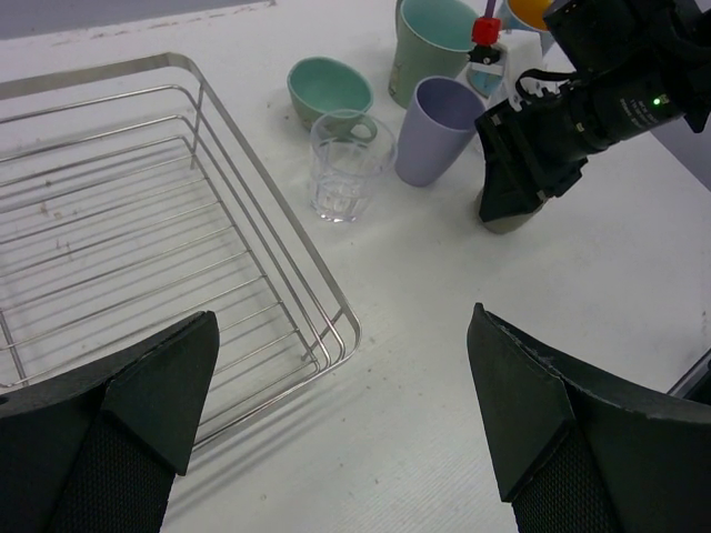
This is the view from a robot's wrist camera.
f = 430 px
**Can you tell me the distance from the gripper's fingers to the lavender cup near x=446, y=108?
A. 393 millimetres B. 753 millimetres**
A

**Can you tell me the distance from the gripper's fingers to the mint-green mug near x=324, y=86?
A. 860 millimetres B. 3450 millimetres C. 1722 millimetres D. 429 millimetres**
D

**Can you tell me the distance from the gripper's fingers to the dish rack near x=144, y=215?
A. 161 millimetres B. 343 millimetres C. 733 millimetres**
B

